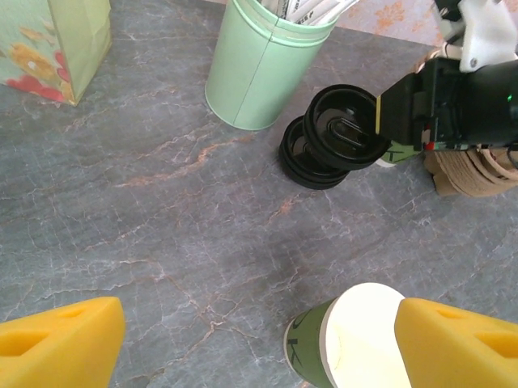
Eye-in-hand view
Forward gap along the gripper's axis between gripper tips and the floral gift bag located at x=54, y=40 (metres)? 0.229 m
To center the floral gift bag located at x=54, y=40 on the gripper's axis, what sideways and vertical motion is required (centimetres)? left by 17.7 cm; up by 7.3 cm
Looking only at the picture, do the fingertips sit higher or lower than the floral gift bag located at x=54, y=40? lower
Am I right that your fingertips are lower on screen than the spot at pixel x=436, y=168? yes
